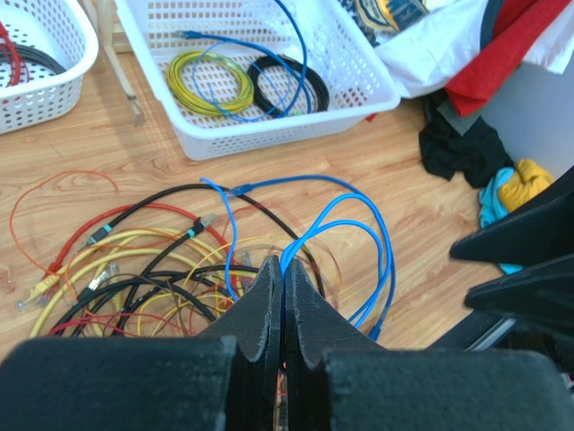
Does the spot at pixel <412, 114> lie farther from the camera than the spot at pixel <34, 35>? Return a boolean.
true
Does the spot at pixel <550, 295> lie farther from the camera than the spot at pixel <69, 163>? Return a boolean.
false
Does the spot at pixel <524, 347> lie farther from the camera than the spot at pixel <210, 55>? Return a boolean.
false
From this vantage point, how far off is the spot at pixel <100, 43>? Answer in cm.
53.6 centimetres
